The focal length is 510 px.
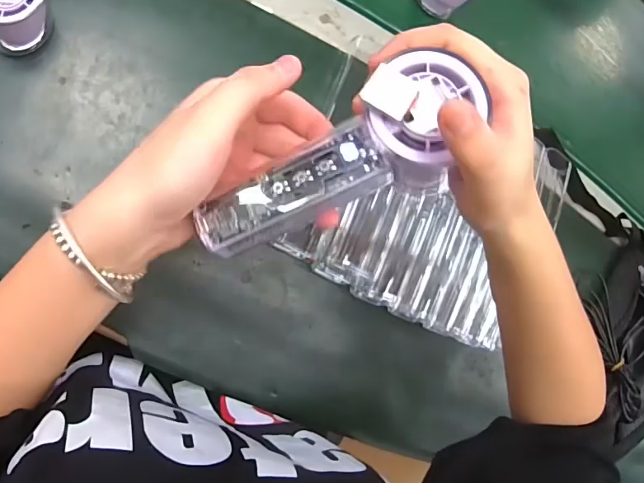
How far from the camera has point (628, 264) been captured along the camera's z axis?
1.827ft

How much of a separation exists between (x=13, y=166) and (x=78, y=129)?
0.059m

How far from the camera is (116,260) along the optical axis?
0.753 ft

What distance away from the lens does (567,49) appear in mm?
569

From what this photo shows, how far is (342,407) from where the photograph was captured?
0.430m

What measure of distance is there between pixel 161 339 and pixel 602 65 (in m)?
0.641

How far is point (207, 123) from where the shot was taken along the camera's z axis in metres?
0.204

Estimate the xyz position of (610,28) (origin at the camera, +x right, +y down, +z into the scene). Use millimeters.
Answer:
(447, -291, 616)

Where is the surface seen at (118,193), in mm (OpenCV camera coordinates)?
(-92, -21, 216)

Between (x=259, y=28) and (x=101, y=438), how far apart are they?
33.9 centimetres

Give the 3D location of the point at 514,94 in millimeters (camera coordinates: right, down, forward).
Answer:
(92, -64, 216)

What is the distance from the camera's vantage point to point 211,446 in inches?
9.81

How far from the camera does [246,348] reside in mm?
397

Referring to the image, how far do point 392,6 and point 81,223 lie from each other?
1.249 ft

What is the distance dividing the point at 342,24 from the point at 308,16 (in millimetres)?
35

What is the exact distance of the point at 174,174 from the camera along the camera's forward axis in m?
0.211

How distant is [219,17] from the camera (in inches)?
15.21
